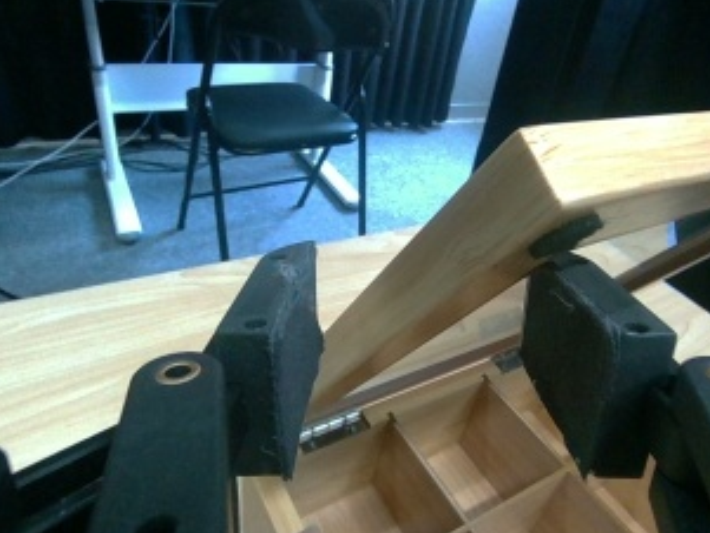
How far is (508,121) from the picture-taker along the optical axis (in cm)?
142.0

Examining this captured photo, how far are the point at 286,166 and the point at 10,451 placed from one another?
5.611 feet

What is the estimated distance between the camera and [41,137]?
187.4 cm

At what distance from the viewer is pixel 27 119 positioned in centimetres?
183.3

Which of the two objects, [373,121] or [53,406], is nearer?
[53,406]

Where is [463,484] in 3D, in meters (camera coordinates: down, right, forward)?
(0.139, 0.069, 0.322)

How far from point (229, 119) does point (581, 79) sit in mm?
926

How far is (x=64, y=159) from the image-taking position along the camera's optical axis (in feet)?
5.919

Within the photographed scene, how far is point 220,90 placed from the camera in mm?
1349

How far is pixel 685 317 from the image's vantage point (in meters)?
0.515

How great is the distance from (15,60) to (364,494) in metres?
1.962

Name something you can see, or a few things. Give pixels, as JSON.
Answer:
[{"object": "lid", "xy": [630, 182]}]

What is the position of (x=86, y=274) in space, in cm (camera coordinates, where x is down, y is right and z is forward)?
(2.2, -69.7, 135.4)

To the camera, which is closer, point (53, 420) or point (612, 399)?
point (612, 399)

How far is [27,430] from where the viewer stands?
32.8 cm

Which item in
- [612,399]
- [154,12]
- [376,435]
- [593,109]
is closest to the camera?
[612,399]

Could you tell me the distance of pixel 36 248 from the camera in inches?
55.60

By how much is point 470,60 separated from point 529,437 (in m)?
2.511
